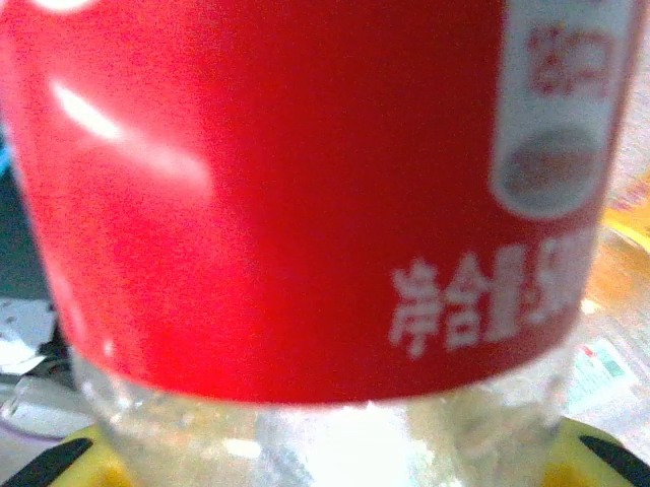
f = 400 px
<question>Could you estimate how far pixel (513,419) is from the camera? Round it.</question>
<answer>about 7 centimeters</answer>
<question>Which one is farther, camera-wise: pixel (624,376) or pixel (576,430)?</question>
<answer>pixel (624,376)</answer>
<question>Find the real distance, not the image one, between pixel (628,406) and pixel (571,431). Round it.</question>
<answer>about 25 centimeters</answer>
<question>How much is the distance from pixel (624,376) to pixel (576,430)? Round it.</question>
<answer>about 25 centimeters</answer>
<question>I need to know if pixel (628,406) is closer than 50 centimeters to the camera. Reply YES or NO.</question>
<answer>YES</answer>
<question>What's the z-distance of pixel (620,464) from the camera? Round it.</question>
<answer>about 6 centimeters</answer>
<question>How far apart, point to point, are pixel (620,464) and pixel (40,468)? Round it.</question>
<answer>about 8 centimeters</answer>
